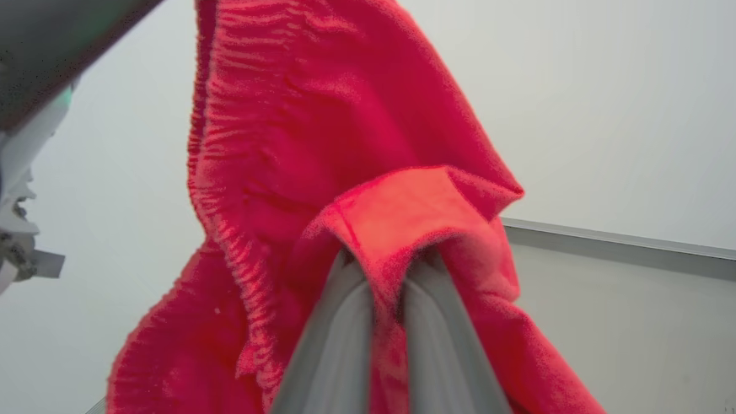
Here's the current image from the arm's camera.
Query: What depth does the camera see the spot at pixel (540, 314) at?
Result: 28.3 in.
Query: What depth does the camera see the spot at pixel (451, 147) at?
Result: 4.8 in.
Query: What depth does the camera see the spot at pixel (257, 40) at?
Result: 3.7 in.
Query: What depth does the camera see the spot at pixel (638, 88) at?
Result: 23.5 in.
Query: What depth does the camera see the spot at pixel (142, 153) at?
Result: 25.8 in.
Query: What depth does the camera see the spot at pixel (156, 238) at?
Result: 27.6 in.
